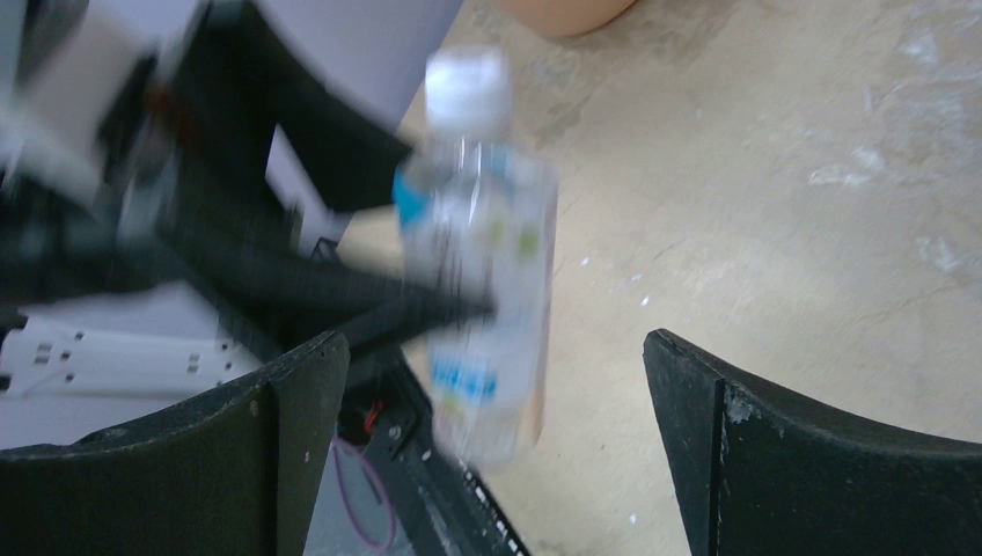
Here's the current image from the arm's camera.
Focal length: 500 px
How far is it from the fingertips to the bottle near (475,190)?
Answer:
55 mm
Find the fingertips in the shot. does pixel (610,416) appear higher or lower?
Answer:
lower
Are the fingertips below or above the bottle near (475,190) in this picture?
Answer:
below
